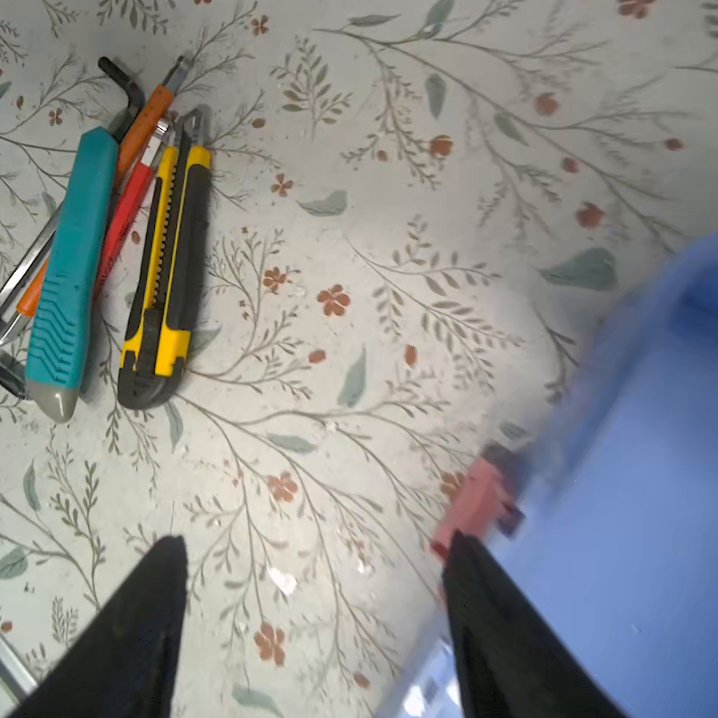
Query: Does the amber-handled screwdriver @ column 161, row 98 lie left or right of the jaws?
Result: Left
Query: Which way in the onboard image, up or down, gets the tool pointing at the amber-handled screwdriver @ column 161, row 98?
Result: Up
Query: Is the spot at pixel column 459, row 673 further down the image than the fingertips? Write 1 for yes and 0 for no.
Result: 1
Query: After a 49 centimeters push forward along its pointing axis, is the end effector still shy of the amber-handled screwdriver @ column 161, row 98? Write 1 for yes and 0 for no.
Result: 0
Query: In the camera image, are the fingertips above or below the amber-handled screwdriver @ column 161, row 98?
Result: Below
